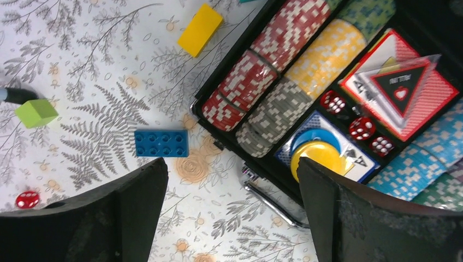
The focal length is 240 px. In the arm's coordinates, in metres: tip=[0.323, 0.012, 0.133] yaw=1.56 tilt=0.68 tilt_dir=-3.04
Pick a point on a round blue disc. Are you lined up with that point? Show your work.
Round blue disc: at (315, 134)
Where the gripper would land if lowered vertically: (241, 134)
Error right in the image ~ 0.075 m
Error up in the image ~ 0.000 m
Image right, in the arm's axes = (cos(yaw), sin(yaw)) = (cos(1.56), sin(1.56)) = (0.011, 1.000)
Image up, in the arm's axes = (-sin(yaw), cos(yaw)) = (-1.000, 0.011)
Move = error right * image right + error up * image up = 0.075 * (0.011, 1.000) + 0.000 * (-1.000, 0.011) = (0.001, 0.075) m
Target = tip + move = (0.323, 0.012) + (0.001, 0.075) = (0.324, 0.087) m
Distance to move = sqrt(0.001**2 + 0.075**2) = 0.075 m
Lined up (within 0.02 m)? 0.075 >= 0.02, so no
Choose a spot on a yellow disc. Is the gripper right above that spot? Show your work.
Yellow disc: at (317, 150)
Where the gripper would land if lowered vertically: (241, 134)
Error right in the image ~ 0.076 m
Error up in the image ~ -0.015 m
Image right, in the arm's axes = (cos(yaw), sin(yaw)) = (cos(1.56), sin(1.56)) = (0.011, 1.000)
Image up, in the arm's axes = (-sin(yaw), cos(yaw)) = (-1.000, 0.011)
Move = error right * image right + error up * image up = 0.076 * (0.011, 1.000) + (-0.015) * (-1.000, 0.011) = (0.016, 0.076) m
Target = tip + move = (0.323, 0.012) + (0.016, 0.076) = (0.339, 0.088) m
Distance to move = sqrt(0.016**2 + 0.076**2) = 0.078 m
Lined up (within 0.02 m)? 0.078 >= 0.02, so no
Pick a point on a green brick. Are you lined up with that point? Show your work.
Green brick: at (36, 113)
Where the gripper would land if lowered vertically: (241, 134)
Error right in the image ~ -0.235 m
Error up in the image ~ 0.018 m
Image right, in the arm's axes = (cos(yaw), sin(yaw)) = (cos(1.56), sin(1.56)) = (0.011, 1.000)
Image up, in the arm's axes = (-sin(yaw), cos(yaw)) = (-1.000, 0.011)
Move = error right * image right + error up * image up = -0.235 * (0.011, 1.000) + 0.018 * (-1.000, 0.011) = (-0.021, -0.235) m
Target = tip + move = (0.323, 0.012) + (-0.021, -0.235) = (0.302, -0.223) m
Distance to move = sqrt((-0.021)**2 + (-0.235)**2) = 0.236 m
Lined up (within 0.02 m)? 0.236 >= 0.02, so no
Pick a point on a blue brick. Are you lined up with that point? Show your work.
Blue brick: at (158, 143)
Where the gripper would land if lowered vertically: (241, 134)
Error right in the image ~ -0.100 m
Error up in the image ~ -0.018 m
Image right, in the arm's axes = (cos(yaw), sin(yaw)) = (cos(1.56), sin(1.56)) = (0.011, 1.000)
Image up, in the arm's axes = (-sin(yaw), cos(yaw)) = (-1.000, 0.011)
Move = error right * image right + error up * image up = -0.100 * (0.011, 1.000) + (-0.018) * (-1.000, 0.011) = (0.017, -0.100) m
Target = tip + move = (0.323, 0.012) + (0.017, -0.100) = (0.340, -0.088) m
Distance to move = sqrt(0.017**2 + (-0.100)**2) = 0.101 m
Lined up (within 0.02 m)? 0.101 >= 0.02, so no
